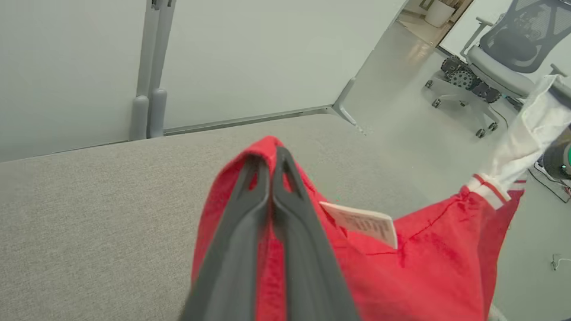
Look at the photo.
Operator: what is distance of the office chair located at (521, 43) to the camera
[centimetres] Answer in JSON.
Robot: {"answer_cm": 192.9}
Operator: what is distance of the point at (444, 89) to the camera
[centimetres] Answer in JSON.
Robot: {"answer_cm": 222.0}
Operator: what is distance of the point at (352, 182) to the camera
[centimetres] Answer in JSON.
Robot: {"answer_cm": 59.1}
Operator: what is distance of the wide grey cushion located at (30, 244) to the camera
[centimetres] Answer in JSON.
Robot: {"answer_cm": 27.1}
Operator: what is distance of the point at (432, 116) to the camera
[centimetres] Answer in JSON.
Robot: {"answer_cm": 194.9}
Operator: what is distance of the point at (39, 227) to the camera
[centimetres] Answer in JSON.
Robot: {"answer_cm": 28.5}
